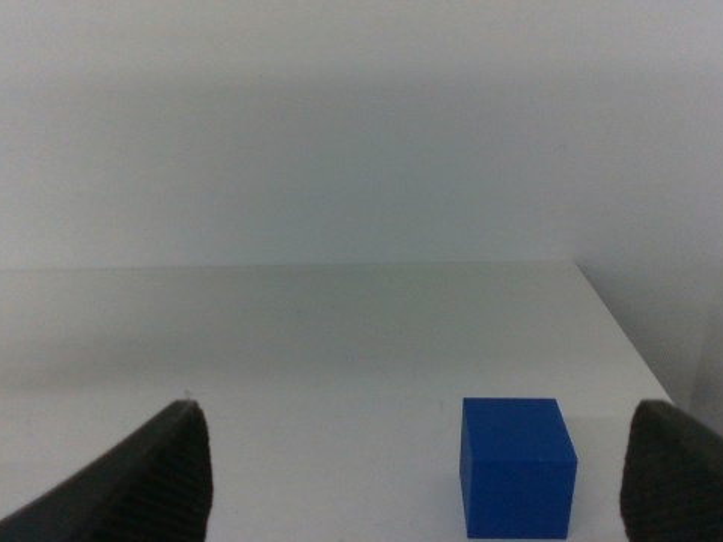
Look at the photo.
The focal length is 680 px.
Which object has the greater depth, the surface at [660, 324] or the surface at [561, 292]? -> the surface at [660, 324]
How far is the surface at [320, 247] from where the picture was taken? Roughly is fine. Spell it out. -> six hundred sixty-four millimetres
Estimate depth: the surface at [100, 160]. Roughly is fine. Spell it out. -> six hundred twenty-six millimetres
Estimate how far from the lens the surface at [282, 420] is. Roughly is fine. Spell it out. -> four hundred thirty-seven millimetres
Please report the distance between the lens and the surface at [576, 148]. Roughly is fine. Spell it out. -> six hundred twenty-eight millimetres
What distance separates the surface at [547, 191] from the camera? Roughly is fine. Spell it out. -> six hundred forty-five millimetres
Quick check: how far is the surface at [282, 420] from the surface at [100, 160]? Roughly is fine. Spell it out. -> three hundred thirty millimetres
